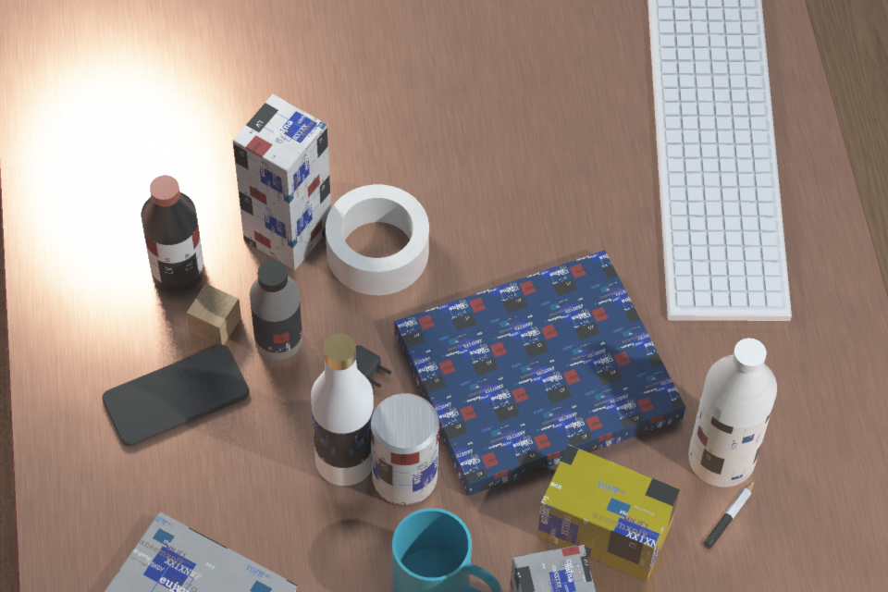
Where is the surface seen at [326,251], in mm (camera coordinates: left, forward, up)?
(125, 2403, 48)

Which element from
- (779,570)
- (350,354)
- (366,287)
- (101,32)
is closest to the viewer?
(350,354)

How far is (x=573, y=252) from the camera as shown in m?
2.423

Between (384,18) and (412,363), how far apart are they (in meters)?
0.467

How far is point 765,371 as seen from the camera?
2142 millimetres

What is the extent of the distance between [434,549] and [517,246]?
0.371m

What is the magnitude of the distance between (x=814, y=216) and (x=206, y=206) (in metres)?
0.662

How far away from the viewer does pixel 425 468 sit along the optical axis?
220.6 cm

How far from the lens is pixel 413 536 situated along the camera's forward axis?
220.2 centimetres

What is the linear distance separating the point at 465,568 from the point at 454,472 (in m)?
0.162

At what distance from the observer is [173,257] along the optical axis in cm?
232.8

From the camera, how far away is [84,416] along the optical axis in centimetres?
231.1

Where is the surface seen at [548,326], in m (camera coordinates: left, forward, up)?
(-0.108, 2.342, -0.032)

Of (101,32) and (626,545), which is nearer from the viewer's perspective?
(626,545)

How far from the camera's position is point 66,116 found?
98.58 inches

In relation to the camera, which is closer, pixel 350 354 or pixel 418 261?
pixel 350 354

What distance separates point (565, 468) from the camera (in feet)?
7.221

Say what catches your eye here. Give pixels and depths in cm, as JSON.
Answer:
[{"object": "bottle", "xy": [172, 237], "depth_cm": 229.5}, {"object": "box", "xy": [283, 180], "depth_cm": 226.2}]
